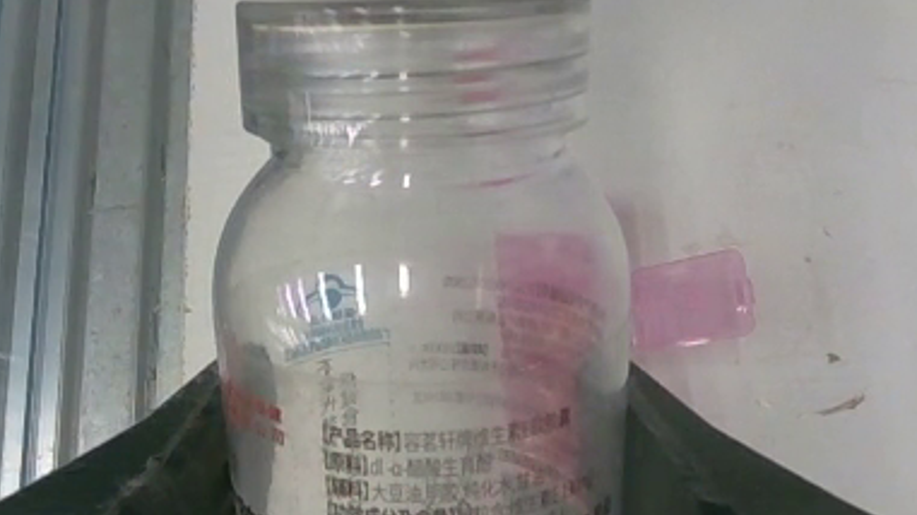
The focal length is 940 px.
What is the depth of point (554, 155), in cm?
10.0
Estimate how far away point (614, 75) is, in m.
0.355
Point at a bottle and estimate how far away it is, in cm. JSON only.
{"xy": [424, 280], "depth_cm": 9.2}
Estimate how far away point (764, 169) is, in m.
0.338
